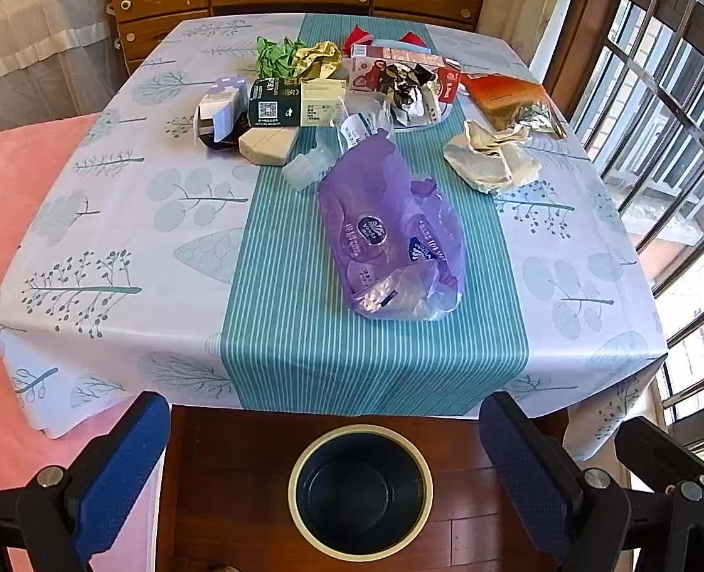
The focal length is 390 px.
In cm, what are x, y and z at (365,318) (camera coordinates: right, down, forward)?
(1.0, 2.3, 27.7)

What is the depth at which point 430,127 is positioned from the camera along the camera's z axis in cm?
41.5

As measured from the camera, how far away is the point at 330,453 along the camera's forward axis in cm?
71.1

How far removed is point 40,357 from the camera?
0.909 ft

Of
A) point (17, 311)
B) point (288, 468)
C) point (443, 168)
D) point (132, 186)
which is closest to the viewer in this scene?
point (17, 311)

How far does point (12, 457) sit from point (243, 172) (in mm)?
428

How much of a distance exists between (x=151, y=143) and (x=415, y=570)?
93.6 cm

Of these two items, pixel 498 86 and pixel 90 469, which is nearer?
pixel 90 469

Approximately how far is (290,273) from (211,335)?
76 mm

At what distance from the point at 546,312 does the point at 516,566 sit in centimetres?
81.2

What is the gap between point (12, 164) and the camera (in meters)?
0.524

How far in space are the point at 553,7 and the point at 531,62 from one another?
166 mm

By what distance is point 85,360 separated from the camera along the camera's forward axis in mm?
282

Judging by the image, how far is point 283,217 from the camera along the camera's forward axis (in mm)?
320

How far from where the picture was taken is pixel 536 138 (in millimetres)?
436

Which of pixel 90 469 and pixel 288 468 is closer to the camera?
pixel 90 469

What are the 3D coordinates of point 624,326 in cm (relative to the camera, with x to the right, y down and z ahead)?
(25.9, 3.7, 29.8)

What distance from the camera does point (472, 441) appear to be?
2.836ft

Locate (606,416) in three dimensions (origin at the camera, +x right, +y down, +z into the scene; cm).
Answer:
(30.8, 15.4, 37.2)

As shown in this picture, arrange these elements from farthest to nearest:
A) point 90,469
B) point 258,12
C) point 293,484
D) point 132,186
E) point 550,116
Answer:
point 258,12 > point 293,484 > point 550,116 > point 132,186 > point 90,469

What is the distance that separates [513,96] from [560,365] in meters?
0.359

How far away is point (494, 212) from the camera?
0.351m
